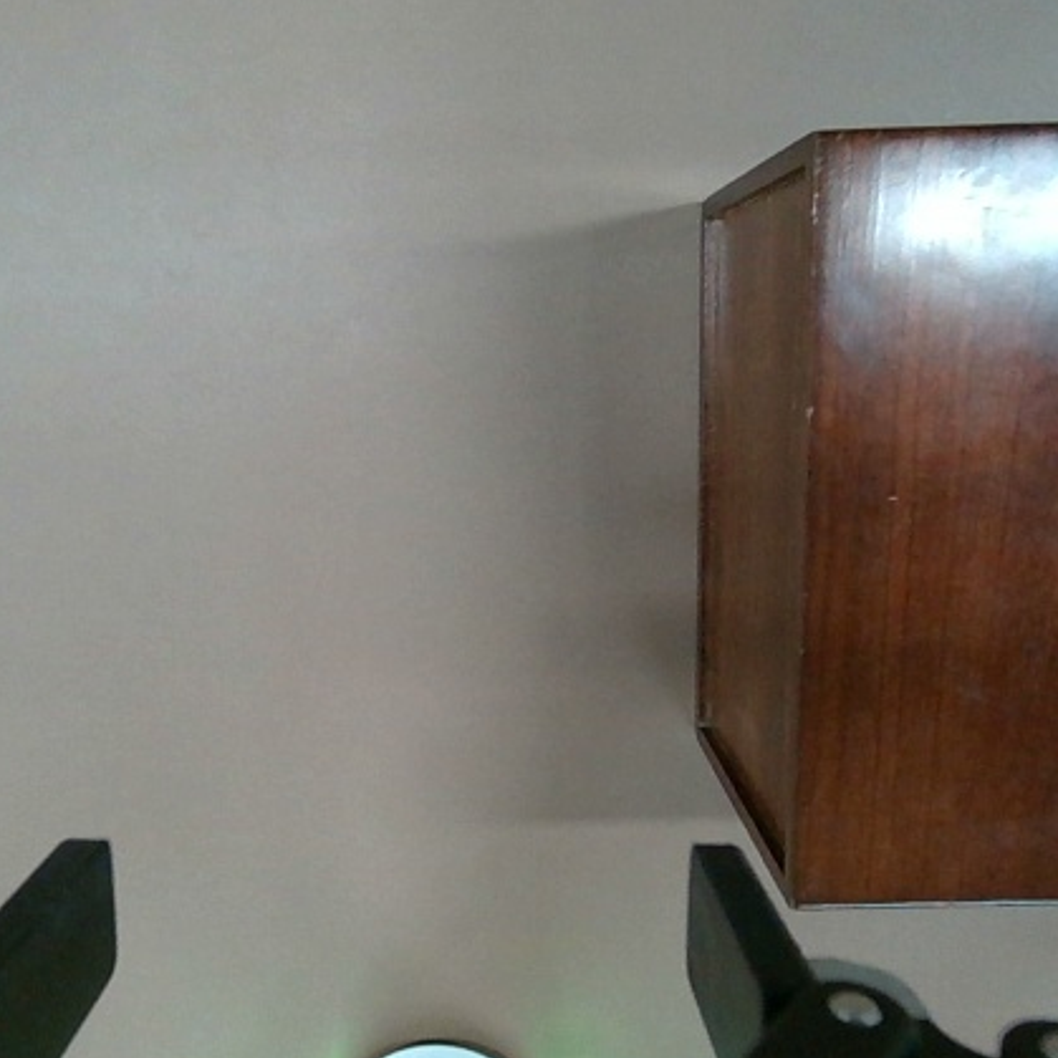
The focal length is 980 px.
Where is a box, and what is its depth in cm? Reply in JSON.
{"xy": [1001, 501], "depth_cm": 41.6}
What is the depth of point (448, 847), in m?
0.681
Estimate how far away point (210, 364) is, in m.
0.624
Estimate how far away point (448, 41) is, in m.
0.586
